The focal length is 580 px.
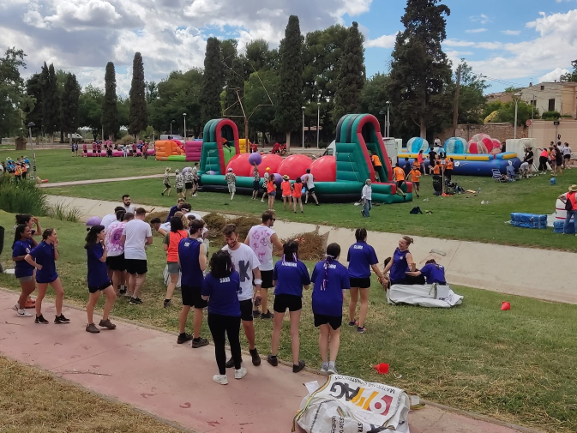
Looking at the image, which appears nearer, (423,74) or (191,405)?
(191,405)

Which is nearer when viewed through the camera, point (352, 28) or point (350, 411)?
point (350, 411)

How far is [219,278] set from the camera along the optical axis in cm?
624

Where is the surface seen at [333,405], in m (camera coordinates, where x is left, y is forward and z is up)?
(-0.40, 5.14, -1.66)

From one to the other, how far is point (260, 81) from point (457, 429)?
60682mm

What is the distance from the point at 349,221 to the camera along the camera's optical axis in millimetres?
18265

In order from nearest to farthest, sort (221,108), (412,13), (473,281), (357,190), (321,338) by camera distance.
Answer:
(321,338) → (473,281) → (357,190) → (412,13) → (221,108)

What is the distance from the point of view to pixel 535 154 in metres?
29.2

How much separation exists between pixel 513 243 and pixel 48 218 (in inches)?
564

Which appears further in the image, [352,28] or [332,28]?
[332,28]

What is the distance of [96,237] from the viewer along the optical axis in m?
7.60

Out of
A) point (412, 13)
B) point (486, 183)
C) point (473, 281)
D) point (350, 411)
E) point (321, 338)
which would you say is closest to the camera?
point (350, 411)

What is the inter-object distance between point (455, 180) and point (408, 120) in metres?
24.8

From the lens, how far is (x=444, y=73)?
48922 mm

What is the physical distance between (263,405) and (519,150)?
27793 millimetres

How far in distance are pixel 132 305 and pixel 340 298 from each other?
409 cm

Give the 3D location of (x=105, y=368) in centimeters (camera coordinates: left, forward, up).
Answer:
(210, 656, -173)

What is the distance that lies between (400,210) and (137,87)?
196 feet

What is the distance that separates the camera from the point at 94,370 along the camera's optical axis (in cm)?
647

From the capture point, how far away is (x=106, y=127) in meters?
76.1

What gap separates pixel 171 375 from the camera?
6.43 metres

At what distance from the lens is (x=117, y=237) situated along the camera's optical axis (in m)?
8.81

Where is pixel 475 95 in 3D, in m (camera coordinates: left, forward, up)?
(-19.21, 60.20, 12.47)
